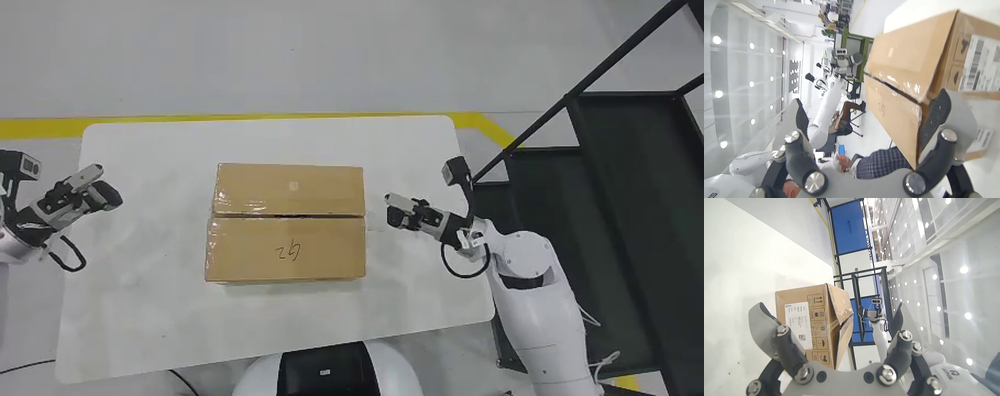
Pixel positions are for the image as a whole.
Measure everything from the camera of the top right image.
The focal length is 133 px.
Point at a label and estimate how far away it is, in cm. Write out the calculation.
Location: (992, 67)
Edges: (984, 91), (997, 40)
Span in the image = √((997 - 984)² + (91 - 40)²) = 53 px
True span ≈ 7.5 cm
Distance = focal length × true span / span in the image = 133 × 7.5 / 53 = 18.8 cm
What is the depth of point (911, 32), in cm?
23.5
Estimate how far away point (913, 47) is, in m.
0.221
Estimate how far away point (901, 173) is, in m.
0.060
